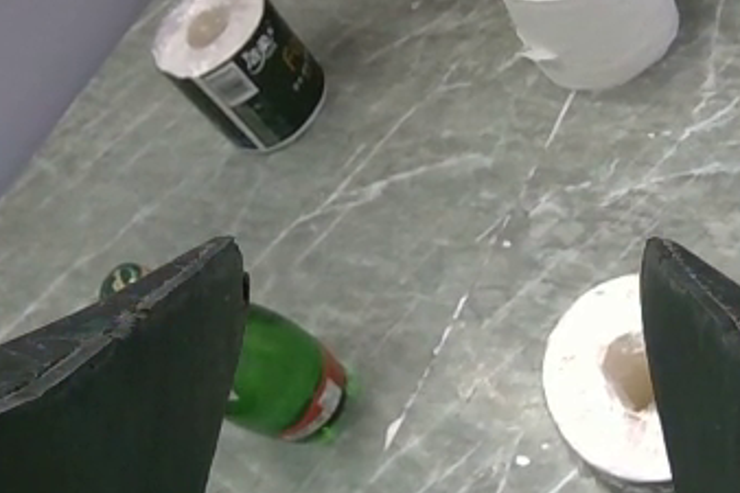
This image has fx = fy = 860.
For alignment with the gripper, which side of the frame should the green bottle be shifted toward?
right
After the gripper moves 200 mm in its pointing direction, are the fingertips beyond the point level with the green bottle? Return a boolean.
true
